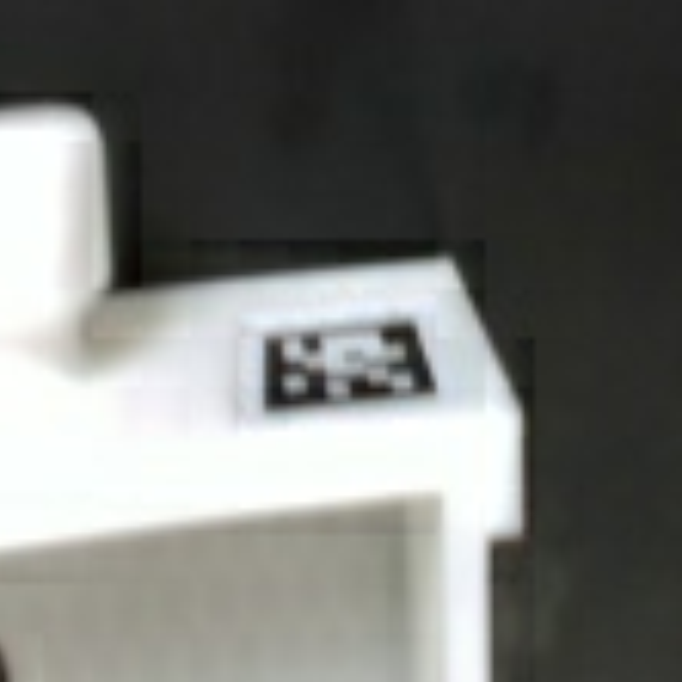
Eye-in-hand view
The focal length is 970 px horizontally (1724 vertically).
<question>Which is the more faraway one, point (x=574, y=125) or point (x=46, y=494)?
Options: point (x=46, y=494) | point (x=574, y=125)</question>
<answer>point (x=574, y=125)</answer>
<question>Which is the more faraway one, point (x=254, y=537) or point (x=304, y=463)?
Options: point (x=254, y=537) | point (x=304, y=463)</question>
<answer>point (x=254, y=537)</answer>
